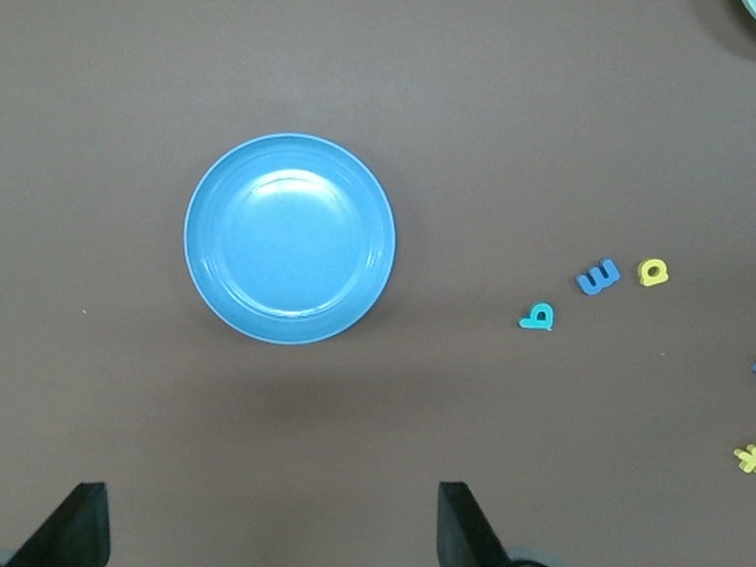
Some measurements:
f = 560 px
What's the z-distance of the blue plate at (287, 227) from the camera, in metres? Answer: It's 0.538 metres away.
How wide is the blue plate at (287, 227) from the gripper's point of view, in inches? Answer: I'd put it at 7.8 inches.
